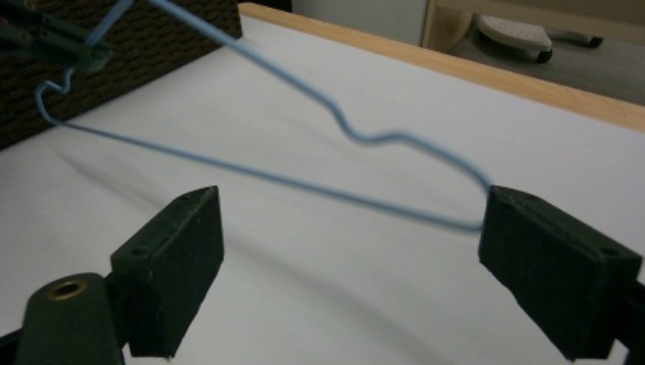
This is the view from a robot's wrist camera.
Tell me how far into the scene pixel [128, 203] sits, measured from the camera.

30.0 cm

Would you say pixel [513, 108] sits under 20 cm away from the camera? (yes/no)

no

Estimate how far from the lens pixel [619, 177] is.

29.1 cm

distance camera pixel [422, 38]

144.5 cm

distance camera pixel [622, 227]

25.5 cm

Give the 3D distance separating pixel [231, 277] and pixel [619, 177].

34.2 cm

